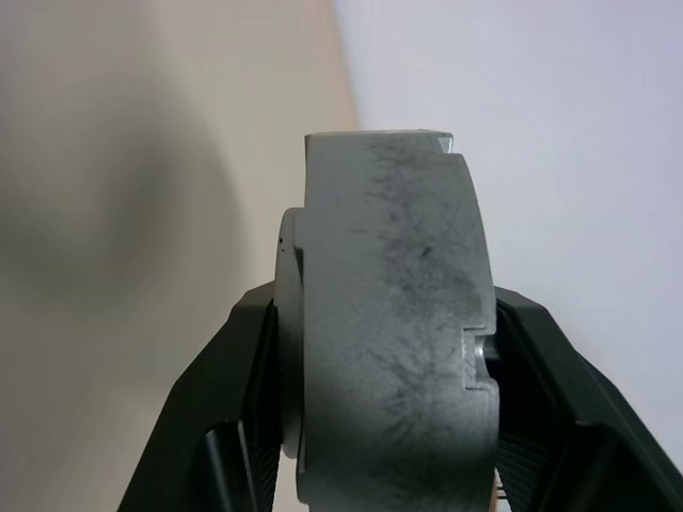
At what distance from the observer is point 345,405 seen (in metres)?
0.06

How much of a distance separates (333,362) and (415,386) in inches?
0.49

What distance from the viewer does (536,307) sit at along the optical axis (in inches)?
3.01

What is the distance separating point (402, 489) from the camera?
0.06 m

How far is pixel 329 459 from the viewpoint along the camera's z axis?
0.203 feet

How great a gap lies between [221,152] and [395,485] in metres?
0.16

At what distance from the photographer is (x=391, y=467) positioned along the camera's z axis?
6.1cm

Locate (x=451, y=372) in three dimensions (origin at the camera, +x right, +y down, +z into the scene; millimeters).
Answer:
(16, 17, 61)

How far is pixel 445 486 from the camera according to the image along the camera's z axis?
6.2 centimetres

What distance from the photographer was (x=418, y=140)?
8.3cm

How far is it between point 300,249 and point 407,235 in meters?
0.02

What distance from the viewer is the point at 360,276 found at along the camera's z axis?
6.5 cm

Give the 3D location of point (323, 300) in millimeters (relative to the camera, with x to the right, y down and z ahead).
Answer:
(-3, 6, 64)

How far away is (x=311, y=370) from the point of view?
62 mm

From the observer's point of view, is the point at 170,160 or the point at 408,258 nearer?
the point at 408,258

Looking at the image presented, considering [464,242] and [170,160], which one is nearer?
[464,242]

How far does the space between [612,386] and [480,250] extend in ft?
0.10

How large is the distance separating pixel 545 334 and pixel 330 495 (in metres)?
0.04

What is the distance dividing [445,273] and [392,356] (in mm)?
16

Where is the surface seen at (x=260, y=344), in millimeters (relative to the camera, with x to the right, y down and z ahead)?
(-13, 14, 70)
